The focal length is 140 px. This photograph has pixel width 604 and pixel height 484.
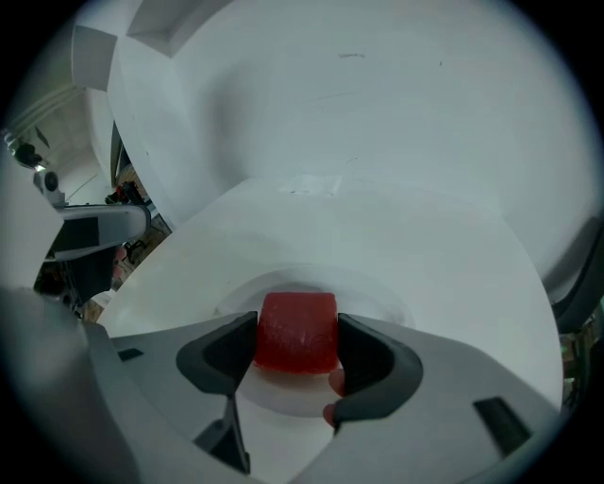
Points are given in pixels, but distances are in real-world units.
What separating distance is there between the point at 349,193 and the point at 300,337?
0.270m

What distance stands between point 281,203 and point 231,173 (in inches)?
13.12

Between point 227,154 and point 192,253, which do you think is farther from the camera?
point 227,154

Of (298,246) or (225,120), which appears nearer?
(298,246)

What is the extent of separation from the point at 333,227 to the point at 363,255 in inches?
2.55

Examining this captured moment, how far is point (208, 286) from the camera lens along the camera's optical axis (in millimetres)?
165

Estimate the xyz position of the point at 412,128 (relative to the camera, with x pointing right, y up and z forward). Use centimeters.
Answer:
(22.2, 22.8, 19.5)

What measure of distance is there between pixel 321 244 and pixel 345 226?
0.051 meters

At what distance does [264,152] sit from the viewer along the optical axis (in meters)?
0.366

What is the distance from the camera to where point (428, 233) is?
173mm

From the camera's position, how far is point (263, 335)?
0.084 m

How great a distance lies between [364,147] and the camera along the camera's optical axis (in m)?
0.267

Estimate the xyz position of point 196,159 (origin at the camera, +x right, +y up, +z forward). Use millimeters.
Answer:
(-423, 332, 449)

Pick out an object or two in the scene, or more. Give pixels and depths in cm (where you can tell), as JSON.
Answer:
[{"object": "plate", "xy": [377, 293]}, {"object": "meat", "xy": [296, 330], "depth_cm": 8.4}]

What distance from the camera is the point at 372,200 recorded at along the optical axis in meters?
0.248

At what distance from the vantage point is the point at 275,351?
7.8cm

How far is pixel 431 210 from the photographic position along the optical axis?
20.9 cm

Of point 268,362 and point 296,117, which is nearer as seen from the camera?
point 268,362
